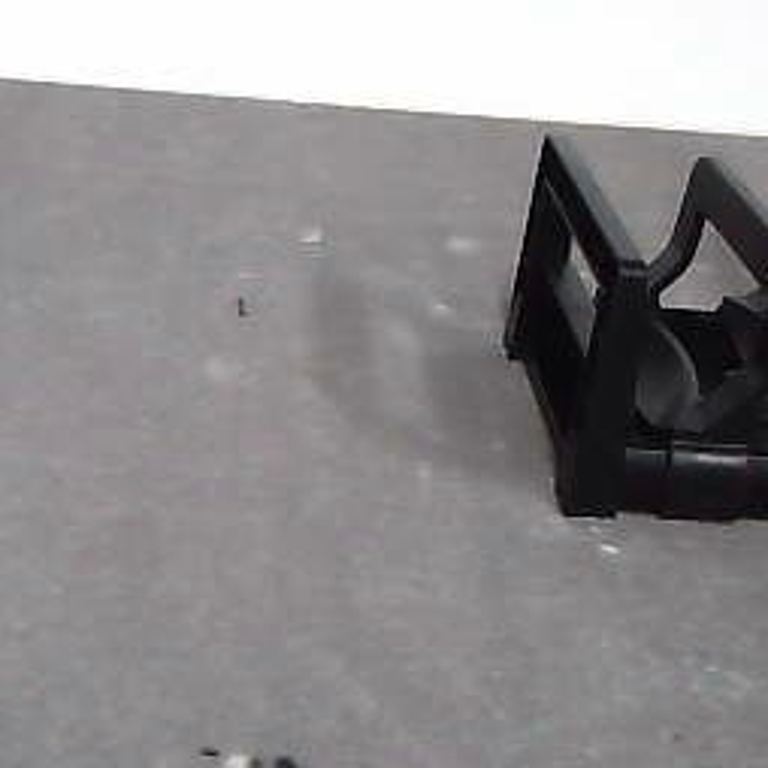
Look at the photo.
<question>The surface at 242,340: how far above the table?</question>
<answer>0 millimetres</answer>
